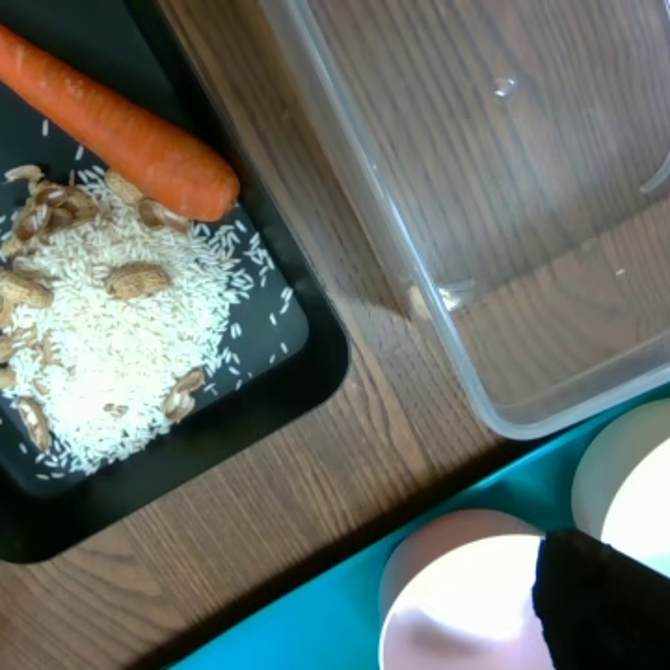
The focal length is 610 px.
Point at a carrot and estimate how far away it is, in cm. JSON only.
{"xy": [181, 174], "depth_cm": 23.8}
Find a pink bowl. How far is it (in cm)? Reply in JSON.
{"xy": [458, 577], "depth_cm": 32.9}
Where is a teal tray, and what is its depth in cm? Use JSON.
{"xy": [313, 631], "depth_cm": 34.4}
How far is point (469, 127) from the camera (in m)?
0.272
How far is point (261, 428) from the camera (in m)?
0.282
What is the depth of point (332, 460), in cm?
31.7
